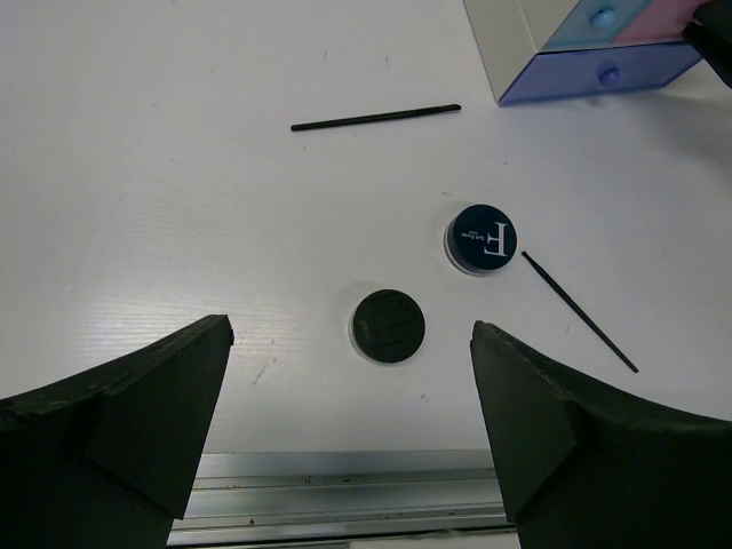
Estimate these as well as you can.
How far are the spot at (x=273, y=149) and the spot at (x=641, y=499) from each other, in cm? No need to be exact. 41 centimetres
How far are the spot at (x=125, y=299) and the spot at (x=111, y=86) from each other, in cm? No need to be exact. 20 centimetres
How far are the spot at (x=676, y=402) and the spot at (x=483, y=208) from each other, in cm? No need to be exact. 28 centimetres
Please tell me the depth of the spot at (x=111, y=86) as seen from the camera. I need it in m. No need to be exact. 0.40 metres
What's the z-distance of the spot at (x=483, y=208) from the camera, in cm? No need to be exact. 42 centimetres
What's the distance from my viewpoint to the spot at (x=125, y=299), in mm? 365 millimetres
